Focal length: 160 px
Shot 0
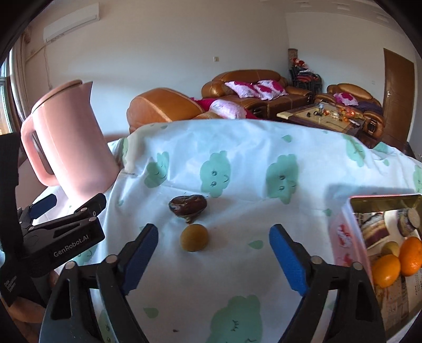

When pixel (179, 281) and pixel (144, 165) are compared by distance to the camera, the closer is pixel (179, 281).
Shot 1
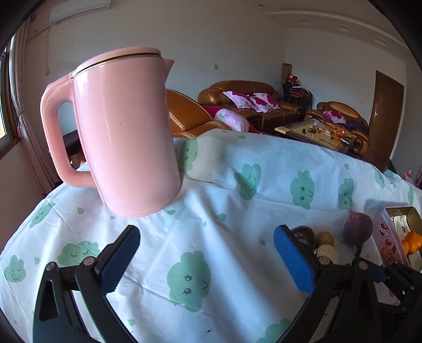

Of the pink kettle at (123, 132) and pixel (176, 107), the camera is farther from pixel (176, 107).
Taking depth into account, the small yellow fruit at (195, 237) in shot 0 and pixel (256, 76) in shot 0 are 307.9 centimeters apart.
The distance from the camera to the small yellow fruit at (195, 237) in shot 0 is 14.5 centimeters.
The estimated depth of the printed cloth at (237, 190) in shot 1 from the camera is 23.1 centimeters.
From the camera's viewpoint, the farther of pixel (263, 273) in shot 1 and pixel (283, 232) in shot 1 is pixel (263, 273) in shot 1.
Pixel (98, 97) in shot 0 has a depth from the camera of 147.0 centimeters.
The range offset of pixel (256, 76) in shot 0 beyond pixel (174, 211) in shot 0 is 222.9 centimeters.
